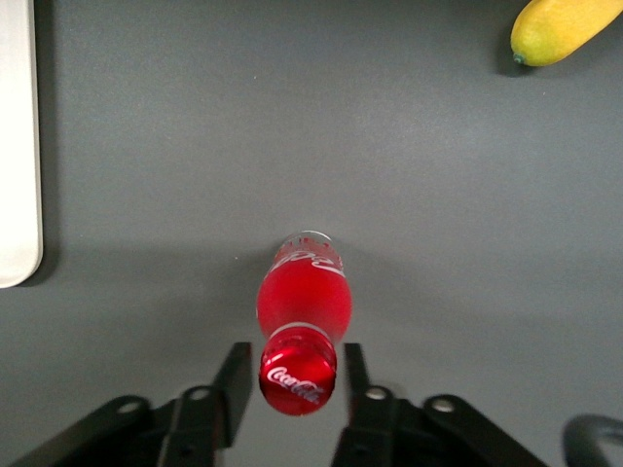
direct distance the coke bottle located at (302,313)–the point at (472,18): 26.8 centimetres
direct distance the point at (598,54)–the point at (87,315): 46.7 centimetres
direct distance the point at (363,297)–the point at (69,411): 27.6 centimetres
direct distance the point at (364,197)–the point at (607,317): 24.2 centimetres
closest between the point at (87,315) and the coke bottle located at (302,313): The coke bottle located at (302,313)
